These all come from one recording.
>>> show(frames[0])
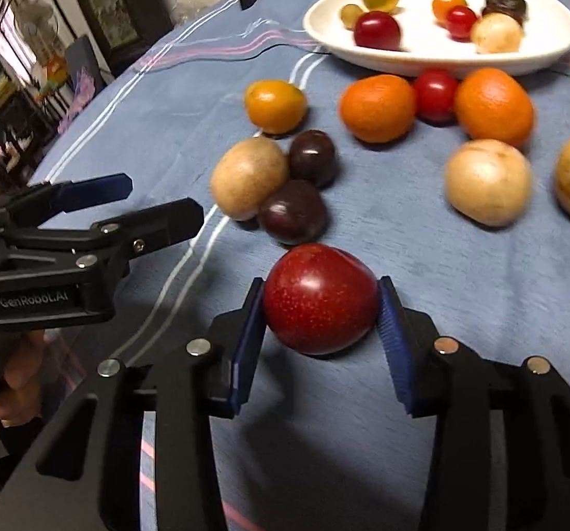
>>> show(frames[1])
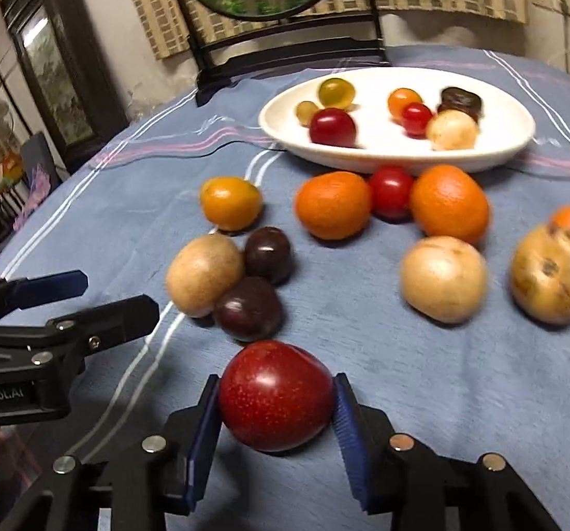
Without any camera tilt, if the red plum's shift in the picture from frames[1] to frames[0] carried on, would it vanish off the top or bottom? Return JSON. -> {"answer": "top"}
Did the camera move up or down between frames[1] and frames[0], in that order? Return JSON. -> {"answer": "down"}
